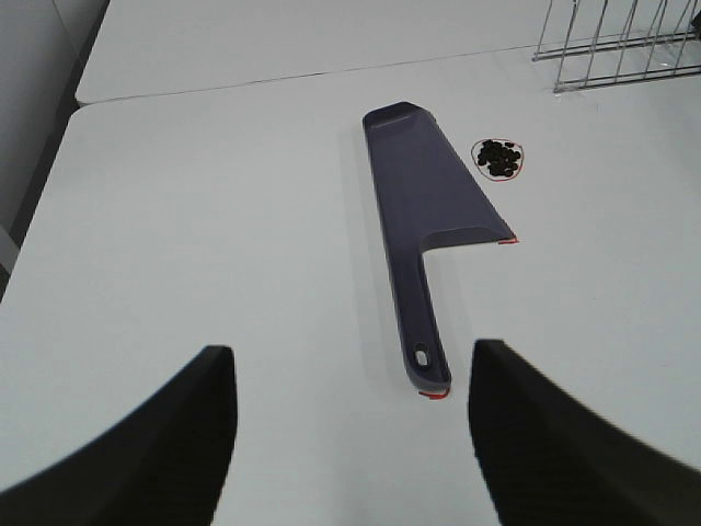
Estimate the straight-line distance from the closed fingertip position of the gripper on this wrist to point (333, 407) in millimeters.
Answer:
272

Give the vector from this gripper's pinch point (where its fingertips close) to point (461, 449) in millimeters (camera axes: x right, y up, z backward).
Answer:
(73, -104, -231)

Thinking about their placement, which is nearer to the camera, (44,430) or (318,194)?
(44,430)

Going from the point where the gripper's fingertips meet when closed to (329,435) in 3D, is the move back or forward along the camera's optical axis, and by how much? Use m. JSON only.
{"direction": "forward", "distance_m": 0.245}

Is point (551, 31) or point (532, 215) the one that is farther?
point (551, 31)

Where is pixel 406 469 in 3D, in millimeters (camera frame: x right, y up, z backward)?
(37, -147, -346)

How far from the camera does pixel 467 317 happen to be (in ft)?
1.384

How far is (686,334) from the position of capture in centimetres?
40.0

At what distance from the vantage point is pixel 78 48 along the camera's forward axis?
76.7cm

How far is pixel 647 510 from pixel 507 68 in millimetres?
646

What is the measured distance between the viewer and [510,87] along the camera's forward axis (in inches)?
24.37

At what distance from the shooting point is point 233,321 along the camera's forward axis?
0.433m

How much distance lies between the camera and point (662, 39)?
66.1 cm

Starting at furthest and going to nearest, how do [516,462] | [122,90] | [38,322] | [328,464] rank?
[122,90] → [38,322] → [328,464] → [516,462]

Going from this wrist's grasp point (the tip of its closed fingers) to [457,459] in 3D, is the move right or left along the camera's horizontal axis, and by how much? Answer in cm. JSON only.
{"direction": "right", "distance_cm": 7.0}

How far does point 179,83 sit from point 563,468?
67.4 centimetres

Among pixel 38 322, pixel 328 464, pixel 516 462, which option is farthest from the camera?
pixel 38 322

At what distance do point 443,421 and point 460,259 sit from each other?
14.6 centimetres

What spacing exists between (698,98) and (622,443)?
63.2 centimetres

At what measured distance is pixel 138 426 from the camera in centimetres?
8.3

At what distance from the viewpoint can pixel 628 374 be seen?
0.382 m

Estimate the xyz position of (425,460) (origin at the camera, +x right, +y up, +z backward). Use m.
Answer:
(0.049, -0.142, -0.349)

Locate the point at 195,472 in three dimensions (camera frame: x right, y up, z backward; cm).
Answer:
(-2.6, -4.0, -9.3)

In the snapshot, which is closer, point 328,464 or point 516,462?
point 516,462

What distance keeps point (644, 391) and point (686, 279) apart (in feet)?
0.376

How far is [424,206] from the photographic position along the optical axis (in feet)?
1.655

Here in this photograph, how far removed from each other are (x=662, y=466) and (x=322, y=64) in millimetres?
658
